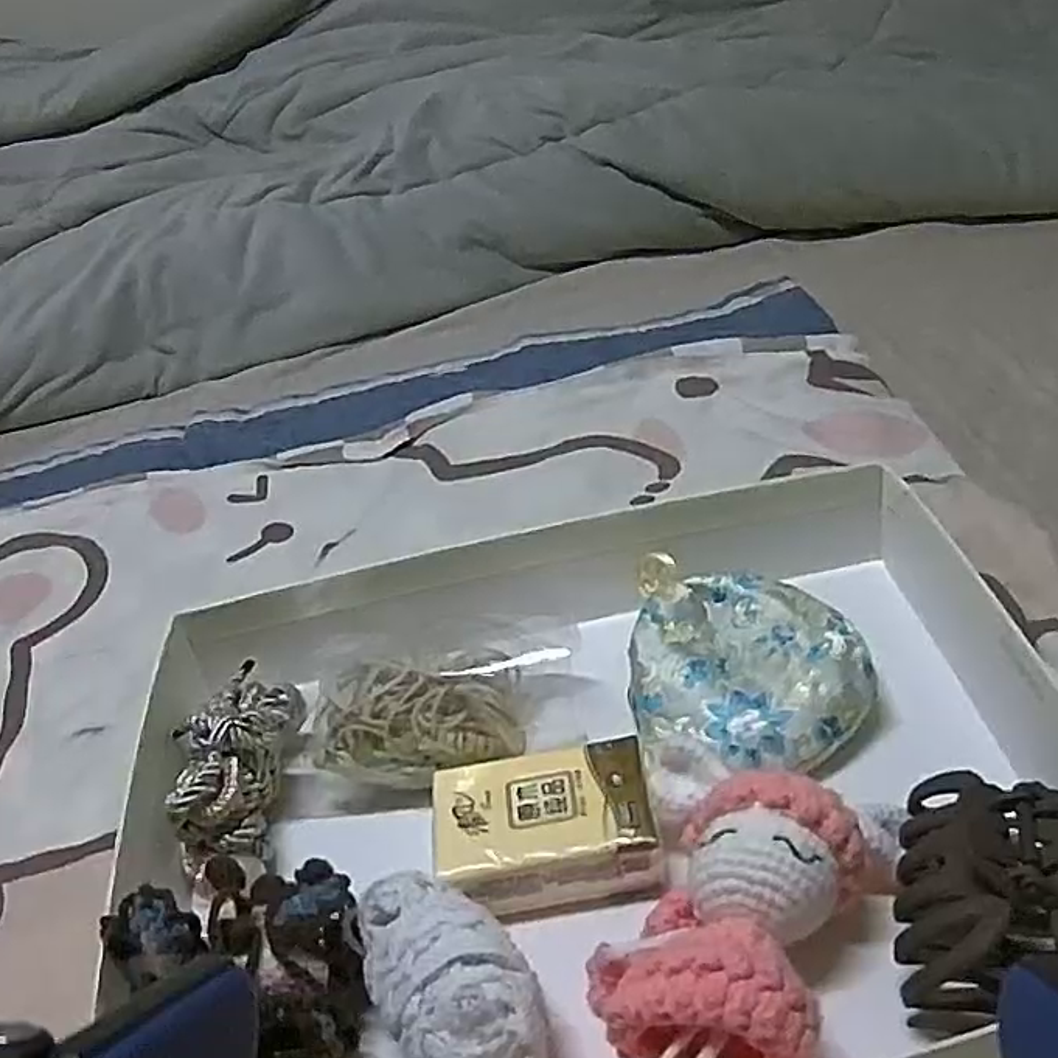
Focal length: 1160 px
[request] Does the yellow card box at (x=530, y=833) have a width larger than 0.11 m?
[reply] No
